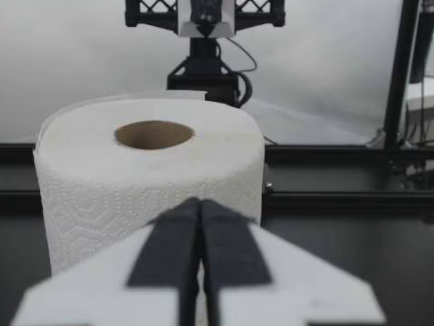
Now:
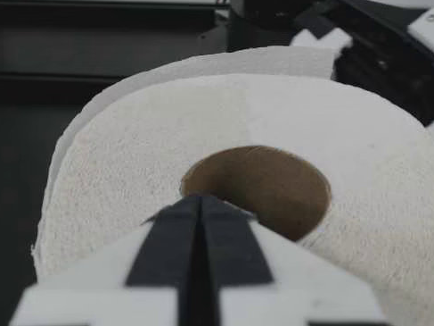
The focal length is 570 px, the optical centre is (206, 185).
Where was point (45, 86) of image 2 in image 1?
[11, 199]
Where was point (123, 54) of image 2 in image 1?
hidden
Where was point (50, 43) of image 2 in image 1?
[15, 173]
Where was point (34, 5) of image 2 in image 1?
[3, 148]
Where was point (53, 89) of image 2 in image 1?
[18, 202]
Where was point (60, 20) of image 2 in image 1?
[24, 158]
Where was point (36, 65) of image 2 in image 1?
[4, 188]
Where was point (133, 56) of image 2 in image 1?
hidden
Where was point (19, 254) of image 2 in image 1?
out of view
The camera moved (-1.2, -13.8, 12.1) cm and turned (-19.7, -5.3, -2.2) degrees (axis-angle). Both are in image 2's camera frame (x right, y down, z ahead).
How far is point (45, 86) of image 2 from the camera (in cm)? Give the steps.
In image 1: (11, 199)
Lens distortion: small
Without the rotation = (11, 199) rotated by (19.7, 5.3, 2.2) degrees = (63, -8)
Parallax in y = -8 - 86 = -94 px
Pixels from centre = -8 - 185 = -193 px
Depth = (focal length * move down - pixels from centre * move ahead) / parallax = (570 * (-13.8) - (-193) * 12.1) / (-94) = (-7866 - (-2335.3)) / (-94) = -5530.7 / (-94) = 58.8 cm
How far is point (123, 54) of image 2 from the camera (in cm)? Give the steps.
In image 1: hidden, so can't triangulate
Depth ~ 64.3 cm
